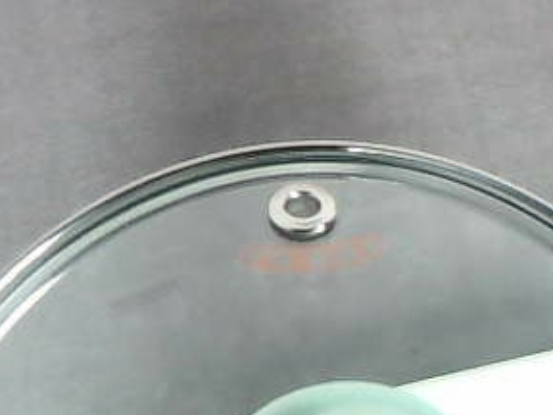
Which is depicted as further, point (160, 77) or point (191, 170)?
point (160, 77)

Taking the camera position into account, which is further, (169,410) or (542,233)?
(169,410)

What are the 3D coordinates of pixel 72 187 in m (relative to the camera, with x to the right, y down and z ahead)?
(-0.101, -0.009, 0.453)

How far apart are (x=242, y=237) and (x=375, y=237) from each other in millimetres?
27

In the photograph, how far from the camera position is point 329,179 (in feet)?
0.578

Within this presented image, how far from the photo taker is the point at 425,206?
176 millimetres

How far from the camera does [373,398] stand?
117mm

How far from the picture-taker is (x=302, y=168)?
17.5cm

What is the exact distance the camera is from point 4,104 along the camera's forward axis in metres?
0.472

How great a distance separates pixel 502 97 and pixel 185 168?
0.334m

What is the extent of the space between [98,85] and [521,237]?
1.121 ft

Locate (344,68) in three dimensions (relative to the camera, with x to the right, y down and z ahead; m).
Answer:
(0.037, -0.075, 0.480)

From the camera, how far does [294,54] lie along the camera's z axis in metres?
0.484

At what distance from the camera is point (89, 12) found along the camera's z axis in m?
0.495

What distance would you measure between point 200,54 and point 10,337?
1.102 feet

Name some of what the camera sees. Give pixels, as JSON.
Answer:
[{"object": "lid", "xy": [121, 406]}]

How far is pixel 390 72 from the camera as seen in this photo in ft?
1.573

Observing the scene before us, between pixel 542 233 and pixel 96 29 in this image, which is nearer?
pixel 542 233
